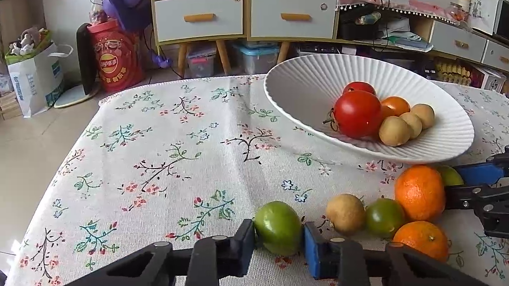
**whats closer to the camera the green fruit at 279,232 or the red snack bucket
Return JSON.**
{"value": "green fruit"}

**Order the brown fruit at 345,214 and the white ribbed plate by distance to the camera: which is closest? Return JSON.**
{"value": "brown fruit"}

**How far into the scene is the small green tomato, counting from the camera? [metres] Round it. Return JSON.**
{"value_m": 0.15}

